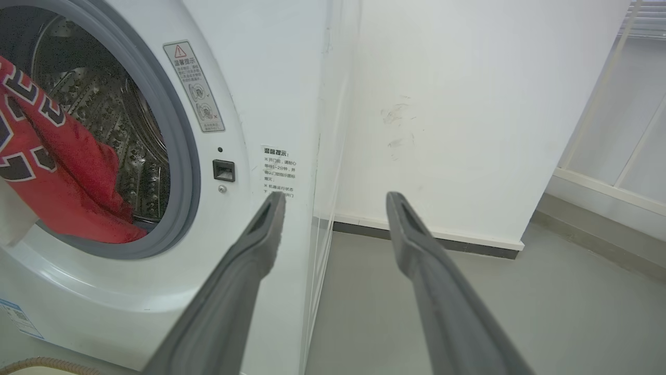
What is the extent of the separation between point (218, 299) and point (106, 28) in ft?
0.954

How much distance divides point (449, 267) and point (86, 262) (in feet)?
1.693

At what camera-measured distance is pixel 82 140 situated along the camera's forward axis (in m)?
0.282

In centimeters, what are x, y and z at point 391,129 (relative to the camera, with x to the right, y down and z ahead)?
(19.0, -17.5, 82.5)

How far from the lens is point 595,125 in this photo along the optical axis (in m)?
1.116

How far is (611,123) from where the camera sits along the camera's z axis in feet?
3.527

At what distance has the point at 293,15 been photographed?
0.606 feet

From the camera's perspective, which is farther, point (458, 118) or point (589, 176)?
point (589, 176)

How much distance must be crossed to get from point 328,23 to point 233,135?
133 millimetres

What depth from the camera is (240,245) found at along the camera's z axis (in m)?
0.082

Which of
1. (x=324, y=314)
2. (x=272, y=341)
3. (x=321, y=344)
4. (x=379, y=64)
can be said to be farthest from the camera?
(x=379, y=64)

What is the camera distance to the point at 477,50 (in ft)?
2.288

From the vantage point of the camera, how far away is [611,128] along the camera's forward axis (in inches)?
42.45

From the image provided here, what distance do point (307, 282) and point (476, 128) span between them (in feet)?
2.404

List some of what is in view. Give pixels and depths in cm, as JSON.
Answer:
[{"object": "white wall", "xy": [468, 104], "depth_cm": 76.0}]

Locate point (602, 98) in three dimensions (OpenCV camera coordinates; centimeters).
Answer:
(120.2, -38.1, 107.6)

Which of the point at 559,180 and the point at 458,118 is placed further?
the point at 559,180

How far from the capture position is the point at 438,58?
72.0 centimetres
